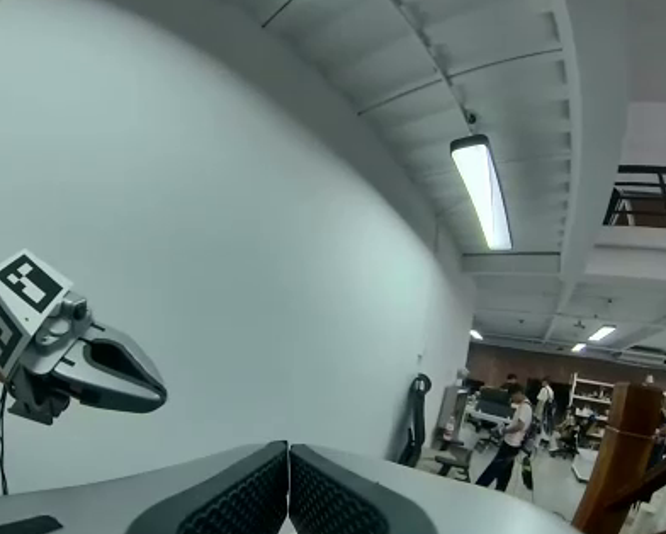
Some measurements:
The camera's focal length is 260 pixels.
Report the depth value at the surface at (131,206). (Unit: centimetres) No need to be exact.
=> The depth is 60 cm.
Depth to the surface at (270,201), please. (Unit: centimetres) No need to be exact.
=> The camera is 99 cm from the surface at (270,201).
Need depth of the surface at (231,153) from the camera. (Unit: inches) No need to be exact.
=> I'd estimate 34 in.
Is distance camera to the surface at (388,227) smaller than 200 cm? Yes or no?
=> Yes.
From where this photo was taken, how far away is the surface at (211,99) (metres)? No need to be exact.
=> 0.81 m.
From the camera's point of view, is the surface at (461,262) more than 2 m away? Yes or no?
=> Yes.
